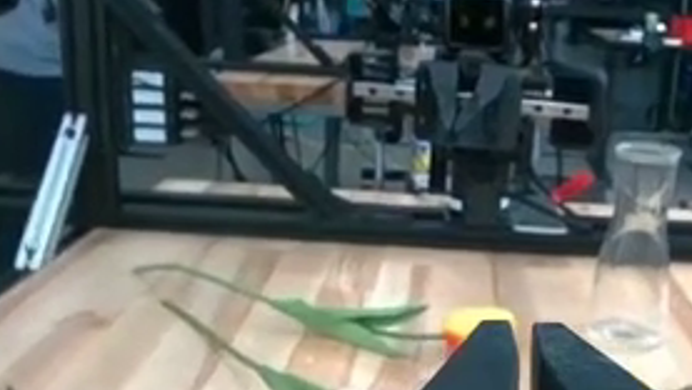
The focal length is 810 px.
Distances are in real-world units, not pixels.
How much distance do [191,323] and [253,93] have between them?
4.005 feet

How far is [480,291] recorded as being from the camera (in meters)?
0.660

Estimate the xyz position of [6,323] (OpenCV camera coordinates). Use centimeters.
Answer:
(-23.3, 9.0, 60.1)

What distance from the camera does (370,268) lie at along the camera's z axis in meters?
0.710

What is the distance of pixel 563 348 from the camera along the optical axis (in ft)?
0.302

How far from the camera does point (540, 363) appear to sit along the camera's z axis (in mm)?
92

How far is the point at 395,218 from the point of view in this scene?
0.777m

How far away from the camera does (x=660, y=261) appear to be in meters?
0.518

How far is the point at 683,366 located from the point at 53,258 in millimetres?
516

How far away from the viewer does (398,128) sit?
0.615 m

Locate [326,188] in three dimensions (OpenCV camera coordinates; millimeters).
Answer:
(-16, -6, 790)

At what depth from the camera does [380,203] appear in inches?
31.72

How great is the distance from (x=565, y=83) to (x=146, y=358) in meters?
0.343

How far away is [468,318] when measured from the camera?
1.950 ft

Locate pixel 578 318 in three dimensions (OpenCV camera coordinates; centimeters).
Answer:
(18.0, 9.6, 61.1)

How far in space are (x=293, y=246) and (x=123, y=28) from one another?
251mm

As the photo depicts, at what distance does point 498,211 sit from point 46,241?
0.394 m

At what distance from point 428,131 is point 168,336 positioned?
227mm
